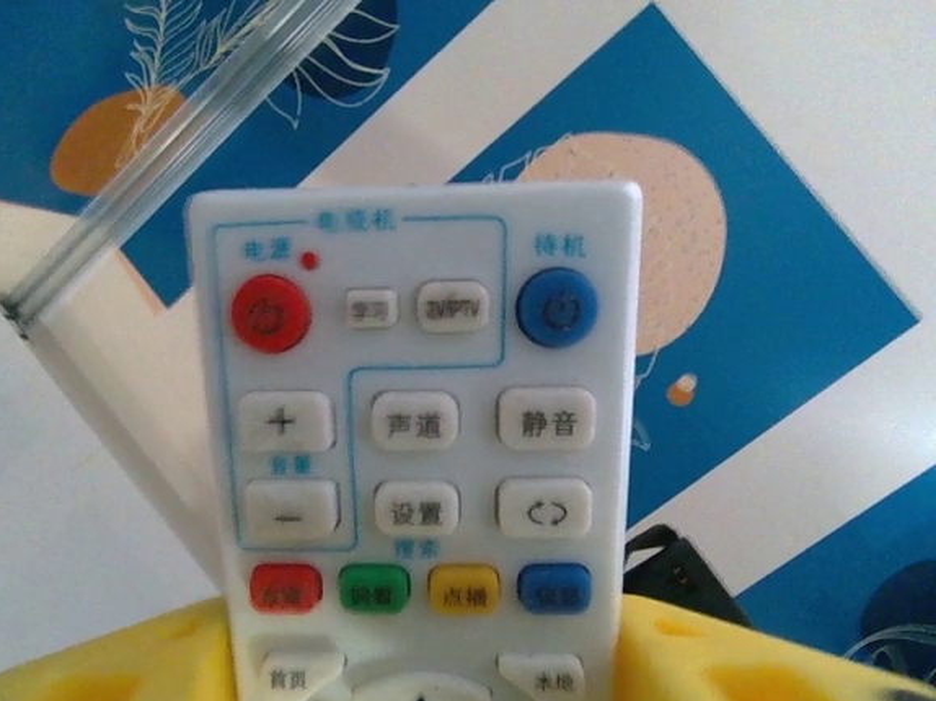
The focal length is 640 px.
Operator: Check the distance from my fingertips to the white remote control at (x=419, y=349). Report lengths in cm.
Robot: 4.6
